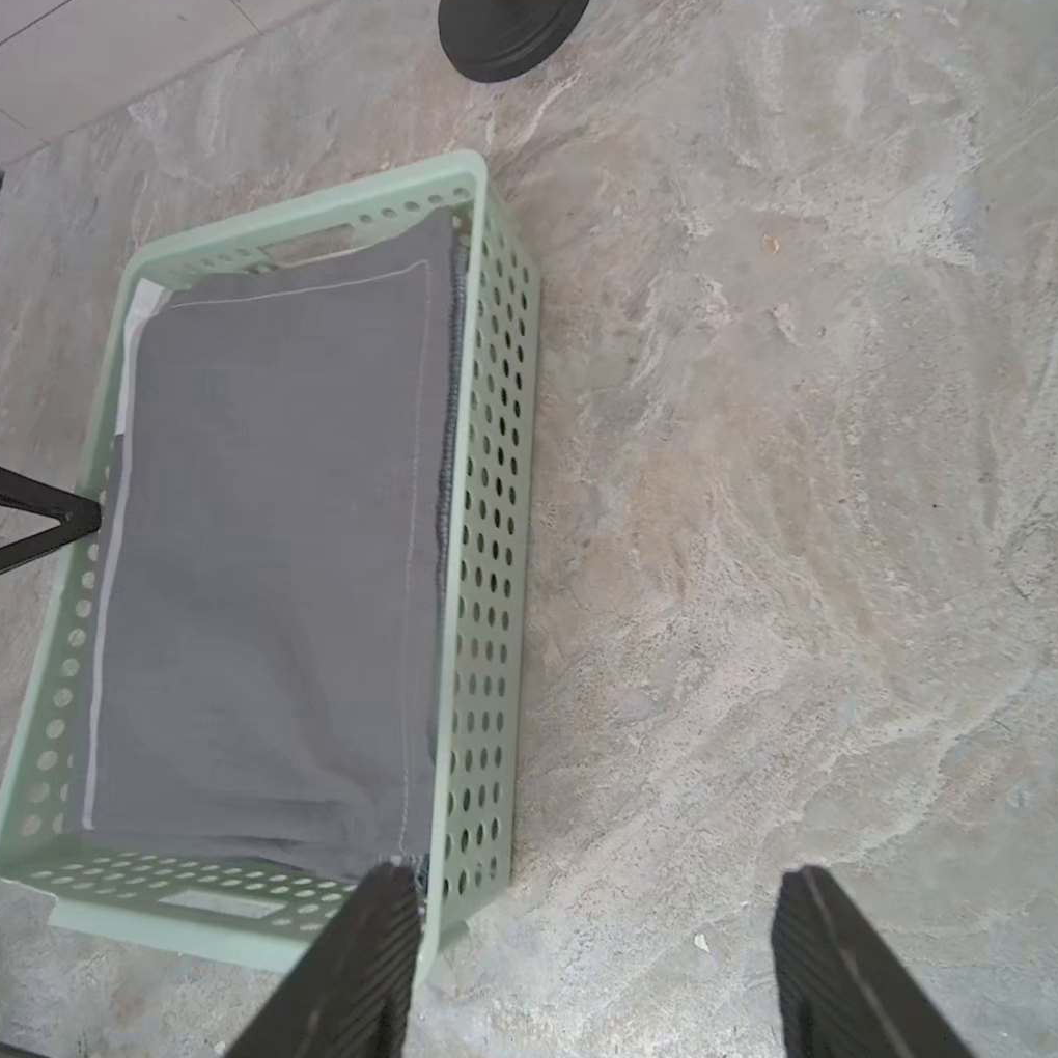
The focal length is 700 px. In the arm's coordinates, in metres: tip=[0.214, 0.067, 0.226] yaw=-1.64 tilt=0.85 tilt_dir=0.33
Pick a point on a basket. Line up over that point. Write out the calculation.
Basket: pixel (267, 898)
Where the gripper would land: (819, 774)
Offset right in the image ≈ -0.244 m
Offset up in the image ≈ -0.056 m
Image right, in the arm's axes = (cos(yaw), sin(yaw)) = (cos(-1.64), sin(-1.64)) = (-0.069, -0.998)
Image up, in the arm's axes = (-sin(yaw), cos(yaw)) = (0.998, -0.069)
Move = offset right × image right + offset up × image up = -0.244 × (-0.069, -0.998) + (-0.056) × (0.998, -0.069) = (-0.039, 0.247) m
Target = tip + move = (0.214, 0.067) + (-0.039, 0.247) = (0.175, 0.314) m
Length of the move = √((-0.039)² + 0.247²) = 0.250 m
Lined up already (within 0.02 m)? 0.250 ≥ 0.02, so no
